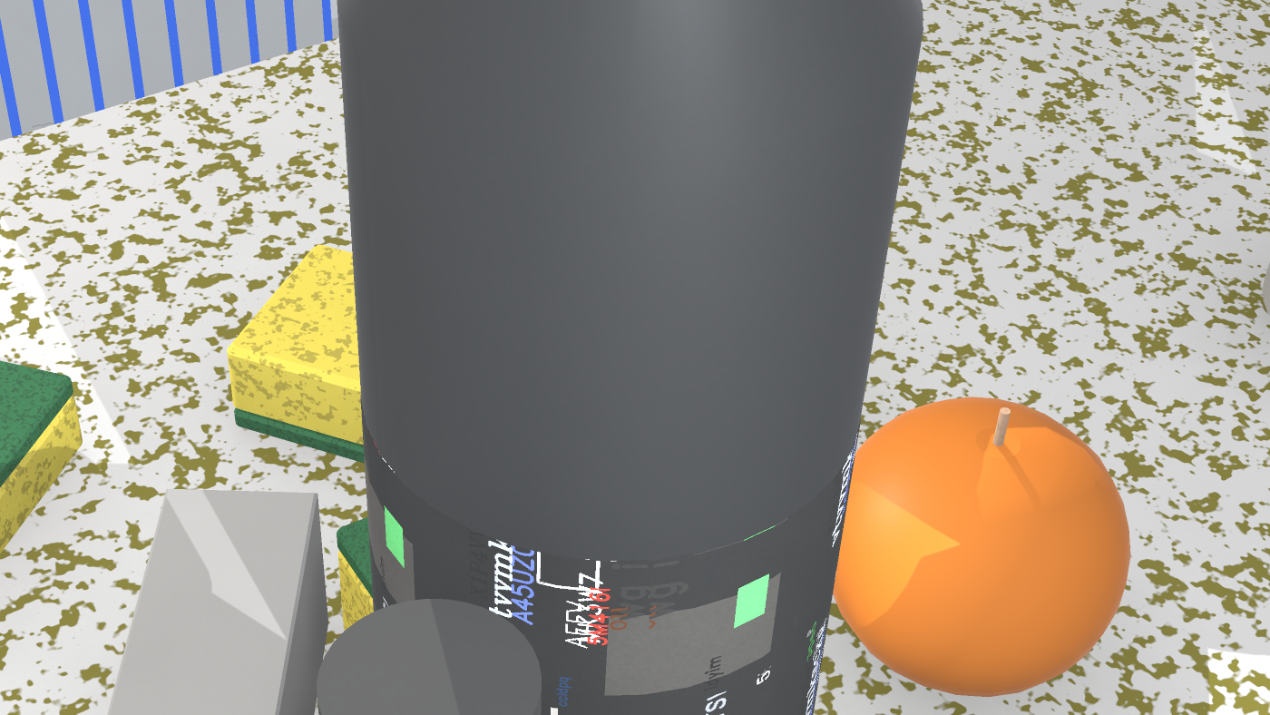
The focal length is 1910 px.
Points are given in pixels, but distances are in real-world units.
d(pixel 860,507, pixel 870,542) ... 10 millimetres
d(pixel 345,246, pixel 833,682) ... 230 millimetres
d(pixel 732,456, pixel 340,533) ... 199 millimetres
pixel 732,456 distance to camera ... 295 millimetres
pixel 870,542 camera distance ... 457 millimetres
foreground pick, pixel 860,507 vs pixel 345,246 ... pixel 860,507
